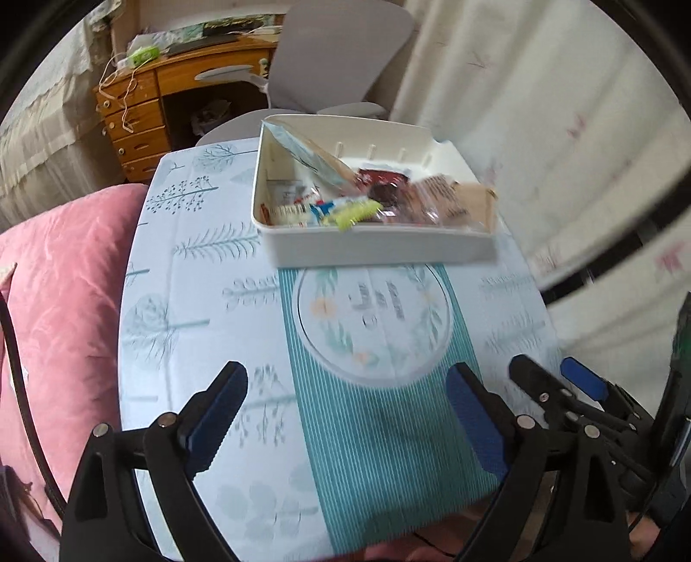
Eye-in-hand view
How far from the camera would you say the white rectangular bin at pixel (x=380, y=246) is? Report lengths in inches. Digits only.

11.7

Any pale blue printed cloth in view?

Yep

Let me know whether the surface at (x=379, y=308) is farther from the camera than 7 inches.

Yep

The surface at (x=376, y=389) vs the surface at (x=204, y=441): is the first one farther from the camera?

Yep

